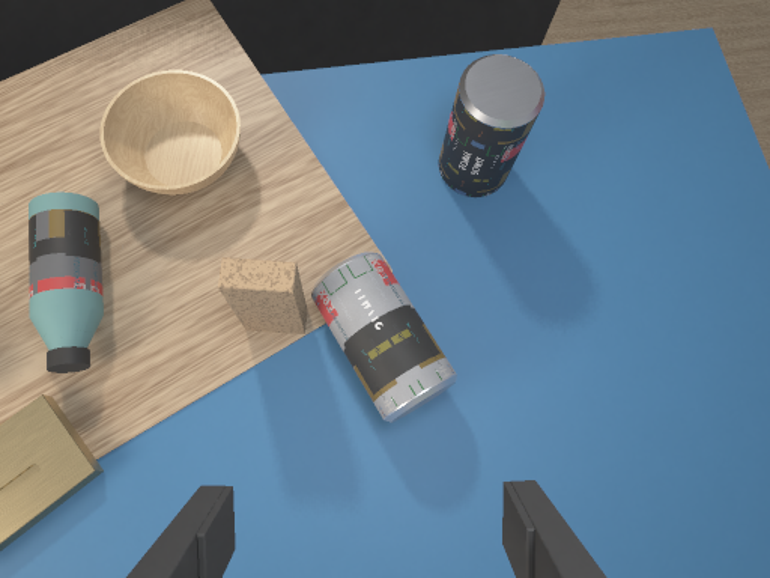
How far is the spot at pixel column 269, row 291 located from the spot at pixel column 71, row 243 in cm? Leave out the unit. 18.8
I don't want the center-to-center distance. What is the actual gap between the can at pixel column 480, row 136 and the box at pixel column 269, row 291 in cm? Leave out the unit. 17.3
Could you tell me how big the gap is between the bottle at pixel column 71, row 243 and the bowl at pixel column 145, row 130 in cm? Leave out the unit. 3.1
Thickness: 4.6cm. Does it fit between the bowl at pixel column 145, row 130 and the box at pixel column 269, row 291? Yes.
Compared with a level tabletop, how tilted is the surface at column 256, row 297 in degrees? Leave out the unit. 89
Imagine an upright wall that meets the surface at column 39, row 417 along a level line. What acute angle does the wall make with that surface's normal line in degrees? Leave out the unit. 0
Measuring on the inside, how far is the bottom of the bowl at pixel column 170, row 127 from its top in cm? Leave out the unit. 4.2
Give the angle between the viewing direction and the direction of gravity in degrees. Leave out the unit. 18
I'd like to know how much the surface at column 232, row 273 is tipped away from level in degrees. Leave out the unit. 0
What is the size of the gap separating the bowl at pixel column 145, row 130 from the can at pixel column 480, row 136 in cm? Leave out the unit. 17.6
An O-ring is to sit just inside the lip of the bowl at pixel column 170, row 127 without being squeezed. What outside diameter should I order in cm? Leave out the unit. 11.0
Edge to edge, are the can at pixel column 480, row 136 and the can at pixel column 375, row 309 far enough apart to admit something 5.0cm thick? Yes.
